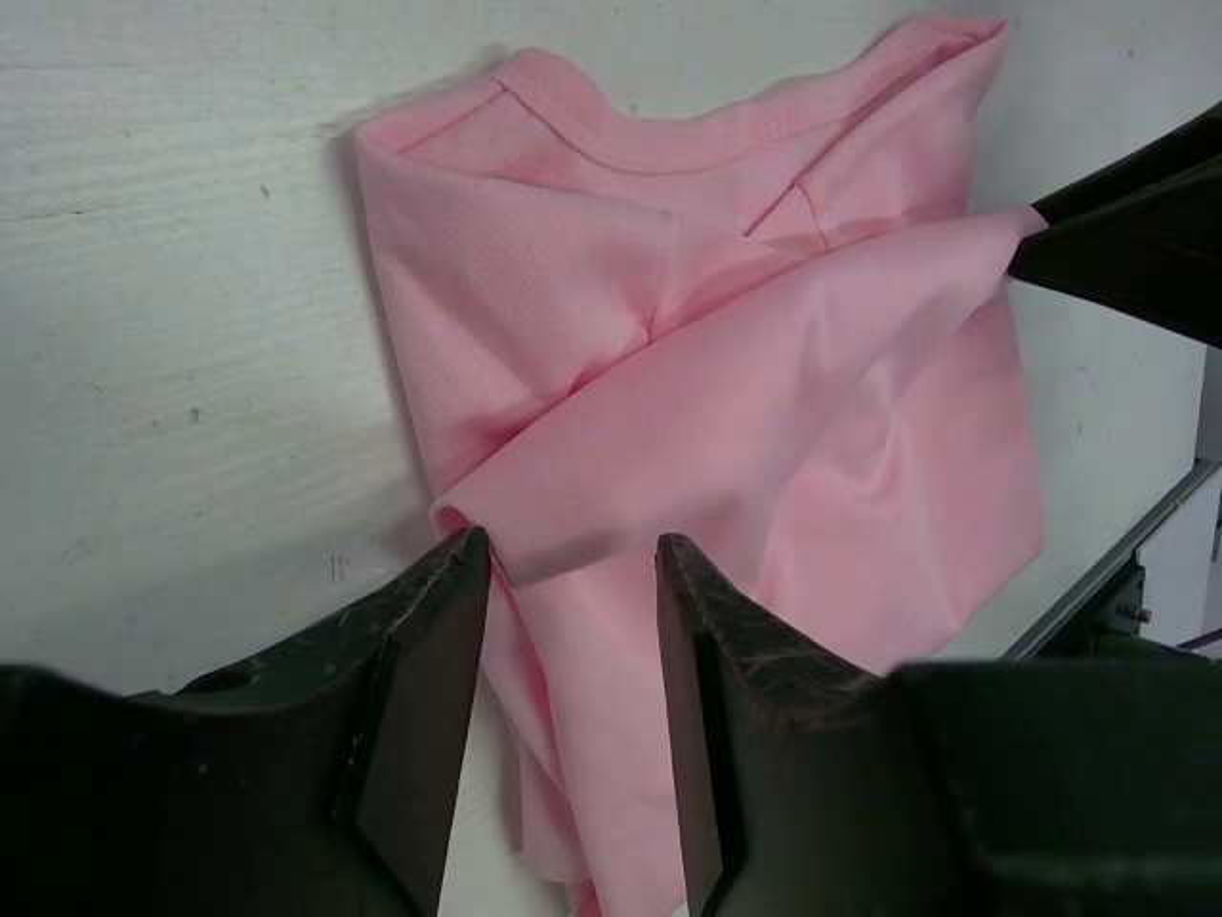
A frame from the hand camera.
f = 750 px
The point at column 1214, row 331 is 3.6 inches above the table.
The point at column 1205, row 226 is 3.4 inches above the table.
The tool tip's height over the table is 1.8 inches.
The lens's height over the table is 6.4 inches.
